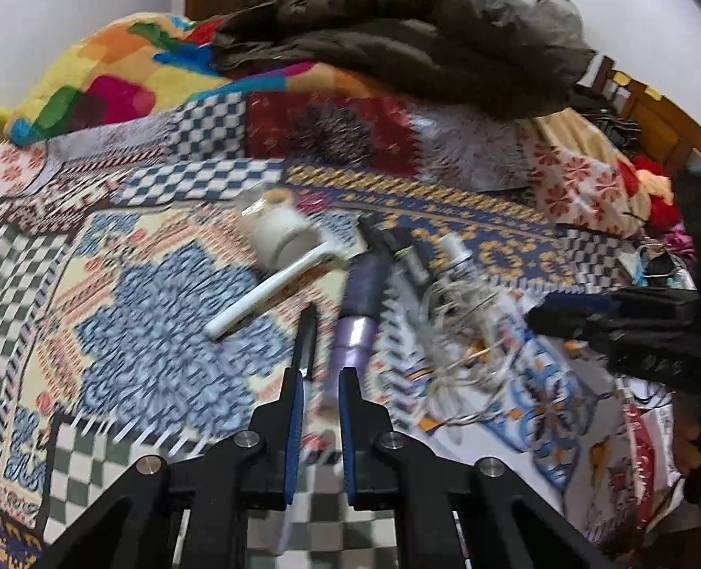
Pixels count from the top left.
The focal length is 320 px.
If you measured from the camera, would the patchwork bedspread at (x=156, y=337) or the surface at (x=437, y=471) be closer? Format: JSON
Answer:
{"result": "surface at (x=437, y=471)"}
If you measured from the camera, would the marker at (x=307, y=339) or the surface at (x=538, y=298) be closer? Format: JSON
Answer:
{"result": "marker at (x=307, y=339)"}
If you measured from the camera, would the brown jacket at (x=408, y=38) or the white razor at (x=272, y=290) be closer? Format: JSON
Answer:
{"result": "white razor"}
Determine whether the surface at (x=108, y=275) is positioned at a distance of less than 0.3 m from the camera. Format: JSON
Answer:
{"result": true}
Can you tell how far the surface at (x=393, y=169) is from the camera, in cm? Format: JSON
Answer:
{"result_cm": 36.1}
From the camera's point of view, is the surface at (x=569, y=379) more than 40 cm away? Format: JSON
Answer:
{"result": false}
